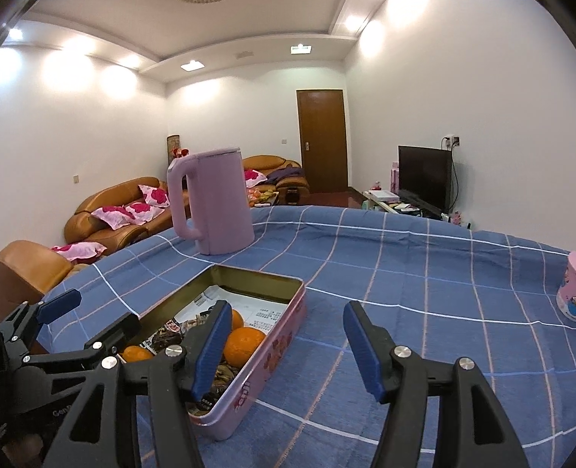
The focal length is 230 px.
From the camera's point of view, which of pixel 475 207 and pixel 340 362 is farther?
pixel 475 207

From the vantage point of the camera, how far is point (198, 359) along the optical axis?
2.80 inches

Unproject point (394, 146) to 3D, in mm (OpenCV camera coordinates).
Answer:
(1219, -1015, 2346)

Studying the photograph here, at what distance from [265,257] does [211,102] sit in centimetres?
448.3

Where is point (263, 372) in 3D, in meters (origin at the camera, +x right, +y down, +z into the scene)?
(-0.022, 0.125, 0.183)

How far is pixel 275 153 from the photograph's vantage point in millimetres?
4185

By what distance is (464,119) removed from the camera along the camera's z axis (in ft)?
3.601

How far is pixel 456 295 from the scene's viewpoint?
0.271 meters

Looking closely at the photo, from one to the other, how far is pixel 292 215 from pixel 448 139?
1.565m

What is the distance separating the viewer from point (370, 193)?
222.5 cm

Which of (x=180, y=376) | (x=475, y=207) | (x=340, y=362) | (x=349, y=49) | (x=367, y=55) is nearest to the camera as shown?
(x=180, y=376)

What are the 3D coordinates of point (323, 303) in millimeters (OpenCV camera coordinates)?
(47, 92, 300)

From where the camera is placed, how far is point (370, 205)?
2365mm

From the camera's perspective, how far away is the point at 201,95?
12.294 feet

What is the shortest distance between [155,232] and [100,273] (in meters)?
1.998

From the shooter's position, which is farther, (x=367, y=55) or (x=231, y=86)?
(x=231, y=86)

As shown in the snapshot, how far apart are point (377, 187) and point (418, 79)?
1.252 meters

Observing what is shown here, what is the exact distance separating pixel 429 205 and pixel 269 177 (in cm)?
252.4

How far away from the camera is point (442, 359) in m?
0.180

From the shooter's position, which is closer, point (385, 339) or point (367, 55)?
point (385, 339)

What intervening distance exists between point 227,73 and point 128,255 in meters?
4.584

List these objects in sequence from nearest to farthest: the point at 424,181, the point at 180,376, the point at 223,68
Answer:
the point at 180,376 < the point at 424,181 < the point at 223,68

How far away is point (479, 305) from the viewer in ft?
0.786
